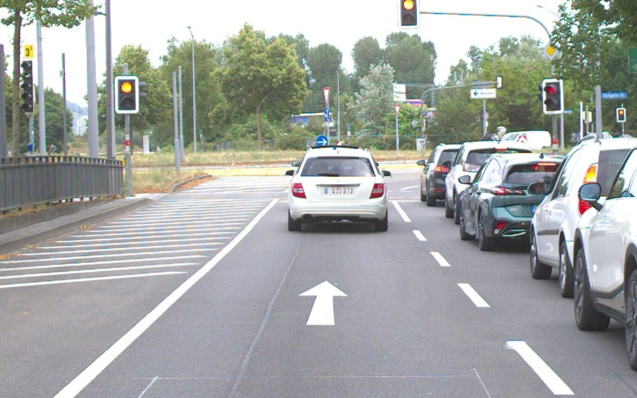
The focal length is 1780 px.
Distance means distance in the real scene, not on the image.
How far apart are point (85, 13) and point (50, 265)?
39.5 ft

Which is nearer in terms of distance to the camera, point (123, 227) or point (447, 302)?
point (447, 302)

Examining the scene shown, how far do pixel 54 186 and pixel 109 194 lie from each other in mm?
6978

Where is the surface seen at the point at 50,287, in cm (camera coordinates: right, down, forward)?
(-286, 94, 1907)

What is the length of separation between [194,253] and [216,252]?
346mm

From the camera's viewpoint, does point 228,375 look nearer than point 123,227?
Yes

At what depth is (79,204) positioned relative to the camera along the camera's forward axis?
3442 centimetres

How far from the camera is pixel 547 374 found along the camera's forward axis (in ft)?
38.5

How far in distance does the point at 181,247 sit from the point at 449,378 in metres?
14.9

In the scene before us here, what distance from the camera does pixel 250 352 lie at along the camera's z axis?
43.0ft

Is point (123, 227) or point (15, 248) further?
point (123, 227)

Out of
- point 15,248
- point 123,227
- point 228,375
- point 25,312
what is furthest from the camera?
point 123,227

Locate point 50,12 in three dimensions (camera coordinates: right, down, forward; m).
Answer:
(-5.01, -3.46, 33.32)

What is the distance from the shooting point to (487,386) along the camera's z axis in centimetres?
1122

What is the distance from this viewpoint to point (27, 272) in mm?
21324

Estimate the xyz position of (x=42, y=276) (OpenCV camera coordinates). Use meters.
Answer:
(-3.20, 0.89, 20.71)

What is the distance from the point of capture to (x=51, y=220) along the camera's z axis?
1202 inches

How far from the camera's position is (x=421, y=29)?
1981 inches

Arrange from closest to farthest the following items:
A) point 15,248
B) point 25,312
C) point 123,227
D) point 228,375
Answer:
point 228,375, point 25,312, point 15,248, point 123,227

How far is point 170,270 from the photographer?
848 inches

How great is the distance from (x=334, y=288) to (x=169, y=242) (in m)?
8.94

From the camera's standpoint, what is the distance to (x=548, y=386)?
36.1 ft

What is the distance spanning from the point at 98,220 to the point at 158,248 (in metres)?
6.35
